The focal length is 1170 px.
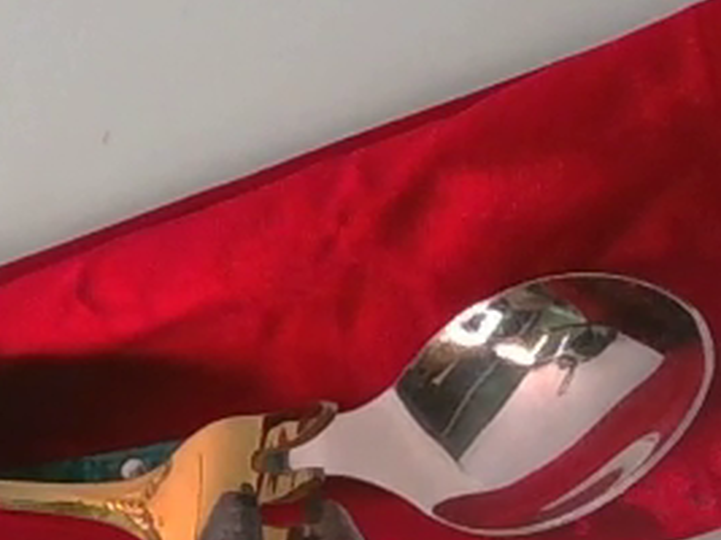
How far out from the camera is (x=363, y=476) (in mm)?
198

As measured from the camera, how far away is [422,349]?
20.1 centimetres

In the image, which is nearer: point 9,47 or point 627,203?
point 627,203

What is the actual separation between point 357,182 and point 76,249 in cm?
6.3

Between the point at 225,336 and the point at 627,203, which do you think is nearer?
the point at 627,203

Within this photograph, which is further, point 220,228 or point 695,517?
point 220,228

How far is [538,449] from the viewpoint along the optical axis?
0.611ft

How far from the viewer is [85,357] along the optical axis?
226mm

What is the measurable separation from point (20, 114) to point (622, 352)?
15.3cm

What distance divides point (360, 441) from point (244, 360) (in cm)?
3.1

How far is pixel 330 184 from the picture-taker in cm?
20.4

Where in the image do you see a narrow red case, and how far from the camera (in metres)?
(222,279), 0.213 metres

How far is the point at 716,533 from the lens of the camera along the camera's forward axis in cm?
19.6

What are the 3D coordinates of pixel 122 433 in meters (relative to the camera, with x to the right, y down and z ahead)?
(-0.048, 0.033, 0.229)

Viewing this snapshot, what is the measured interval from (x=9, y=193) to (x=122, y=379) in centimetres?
6.4

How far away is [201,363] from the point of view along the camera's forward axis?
221 mm

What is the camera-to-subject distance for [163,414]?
0.740ft

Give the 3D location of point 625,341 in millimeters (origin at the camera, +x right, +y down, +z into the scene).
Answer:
(41, 11, 183)
